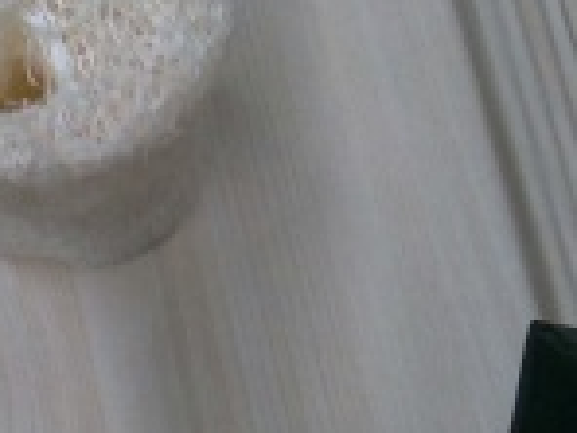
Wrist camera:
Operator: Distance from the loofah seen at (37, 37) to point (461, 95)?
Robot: 0.117 m
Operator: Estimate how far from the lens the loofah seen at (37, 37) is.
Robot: 0.122 m
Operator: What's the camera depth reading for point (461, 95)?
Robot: 0.211 m
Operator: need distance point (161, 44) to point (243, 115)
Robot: 0.078 m
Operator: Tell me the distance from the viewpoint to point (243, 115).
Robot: 0.203 m
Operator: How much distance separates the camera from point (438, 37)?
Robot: 0.213 m
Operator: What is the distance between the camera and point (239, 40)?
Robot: 0.207 m
